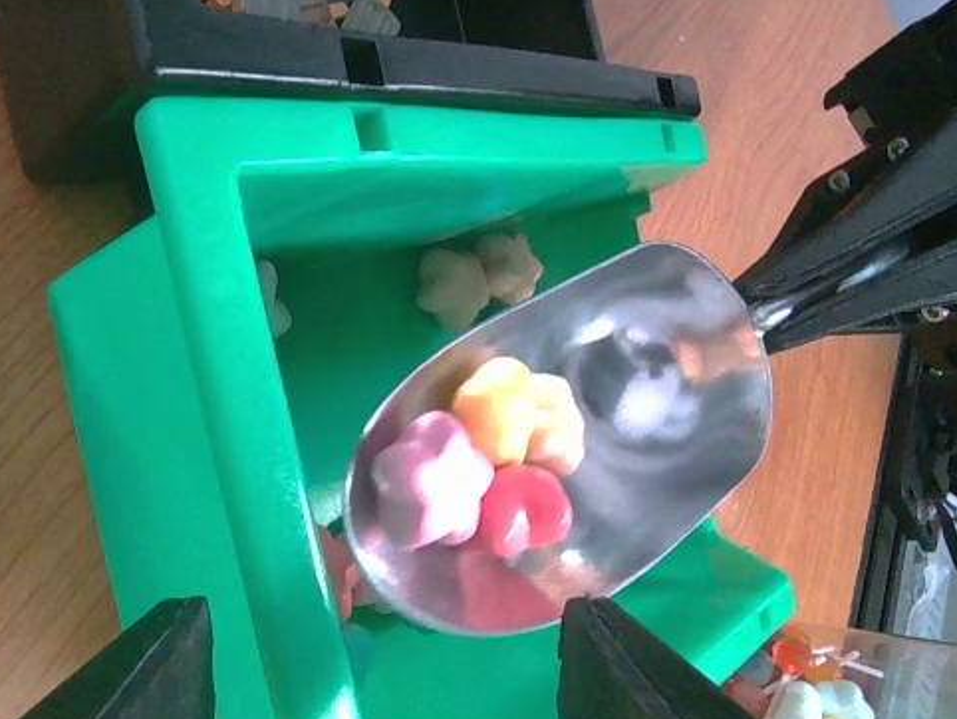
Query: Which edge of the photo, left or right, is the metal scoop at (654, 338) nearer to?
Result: right
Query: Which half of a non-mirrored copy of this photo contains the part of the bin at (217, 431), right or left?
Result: left
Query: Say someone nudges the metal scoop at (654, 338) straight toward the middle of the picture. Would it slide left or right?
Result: left
